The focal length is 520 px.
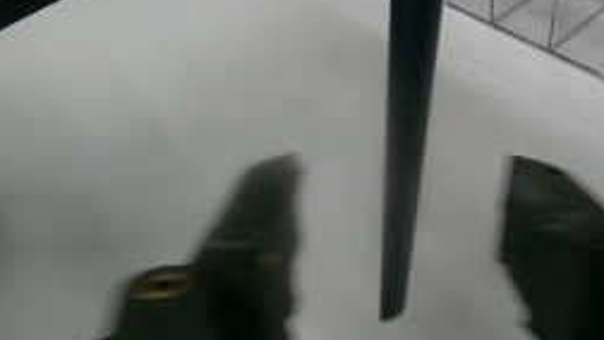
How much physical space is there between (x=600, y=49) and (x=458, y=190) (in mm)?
105

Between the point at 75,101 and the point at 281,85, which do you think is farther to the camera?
the point at 75,101

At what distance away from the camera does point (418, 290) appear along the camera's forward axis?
214mm

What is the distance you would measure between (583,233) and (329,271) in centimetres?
16.7

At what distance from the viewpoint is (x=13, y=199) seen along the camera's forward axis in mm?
319

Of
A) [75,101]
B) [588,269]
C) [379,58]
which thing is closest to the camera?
[588,269]

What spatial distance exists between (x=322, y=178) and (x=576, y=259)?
0.198 meters

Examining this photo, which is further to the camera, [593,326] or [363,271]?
[363,271]

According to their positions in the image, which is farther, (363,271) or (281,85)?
(281,85)

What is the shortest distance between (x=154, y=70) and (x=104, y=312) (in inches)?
6.95

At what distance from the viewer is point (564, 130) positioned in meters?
0.245

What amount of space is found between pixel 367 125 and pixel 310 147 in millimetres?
33

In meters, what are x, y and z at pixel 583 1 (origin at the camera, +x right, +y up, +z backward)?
(0.136, 0.082, -0.240)

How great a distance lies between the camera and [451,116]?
0.885ft

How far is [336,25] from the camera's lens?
13.63 inches

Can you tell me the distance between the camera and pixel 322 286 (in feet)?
0.747

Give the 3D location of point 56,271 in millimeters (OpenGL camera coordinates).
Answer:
(-123, -52, -275)

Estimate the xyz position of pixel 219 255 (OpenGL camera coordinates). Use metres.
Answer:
(-0.012, -0.012, -0.076)

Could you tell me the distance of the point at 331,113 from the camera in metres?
0.295

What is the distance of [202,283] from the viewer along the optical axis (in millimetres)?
72

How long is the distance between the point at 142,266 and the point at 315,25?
19.2 cm

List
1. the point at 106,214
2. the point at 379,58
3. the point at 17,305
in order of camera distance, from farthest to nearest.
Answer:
the point at 379,58
the point at 106,214
the point at 17,305

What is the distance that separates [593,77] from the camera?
262 mm
